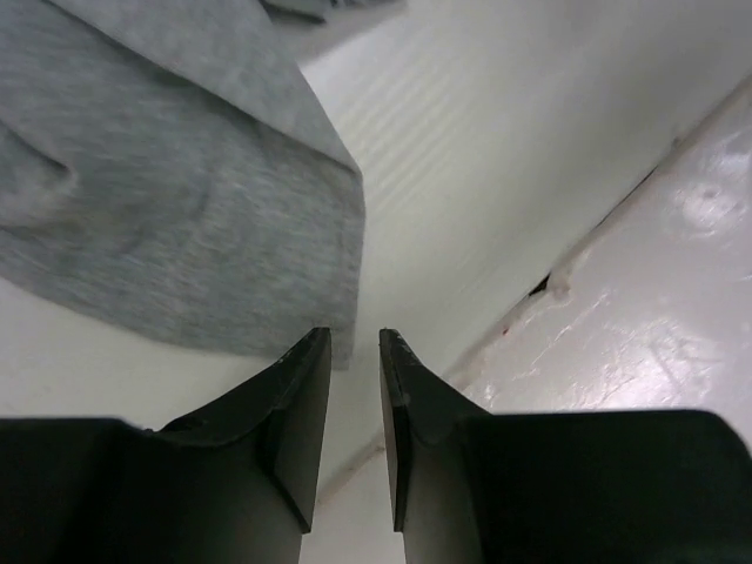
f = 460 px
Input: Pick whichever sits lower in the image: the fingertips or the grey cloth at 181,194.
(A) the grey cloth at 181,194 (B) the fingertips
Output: B
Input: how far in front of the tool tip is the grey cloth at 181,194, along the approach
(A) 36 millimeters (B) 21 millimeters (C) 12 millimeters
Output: A
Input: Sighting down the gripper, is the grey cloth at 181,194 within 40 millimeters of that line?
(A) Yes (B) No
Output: B
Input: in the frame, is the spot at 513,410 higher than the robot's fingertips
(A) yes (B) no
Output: B
